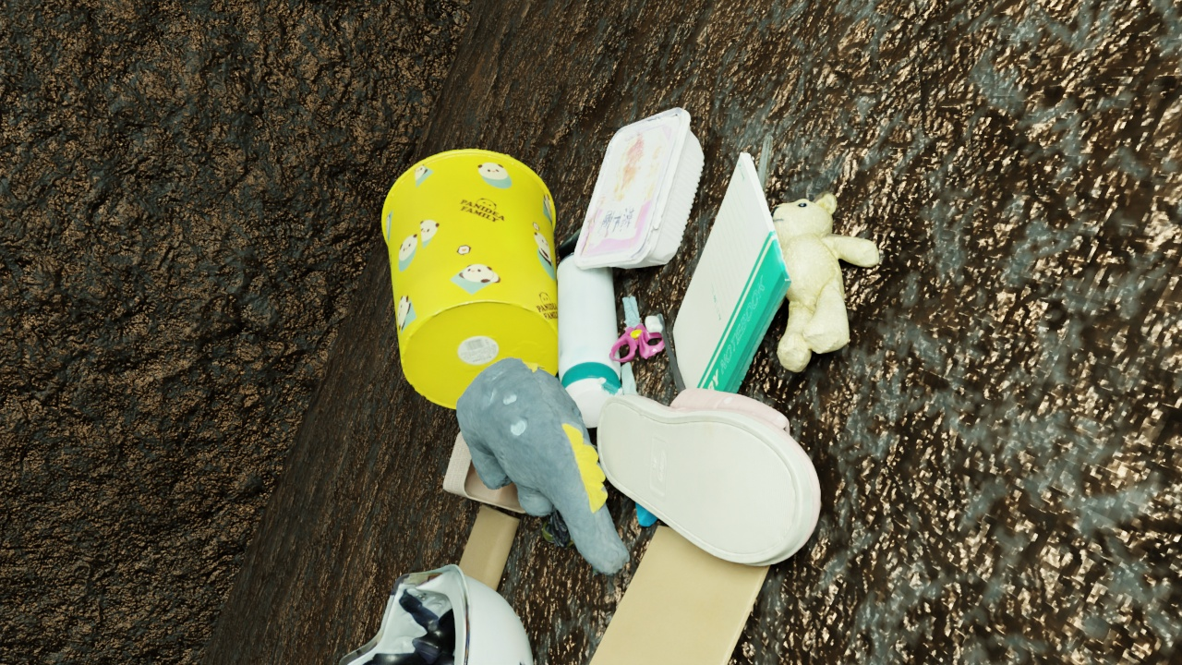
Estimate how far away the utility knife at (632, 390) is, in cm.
81.1
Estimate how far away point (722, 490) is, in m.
0.623
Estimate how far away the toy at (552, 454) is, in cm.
81.8
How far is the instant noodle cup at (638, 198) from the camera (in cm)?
91.6
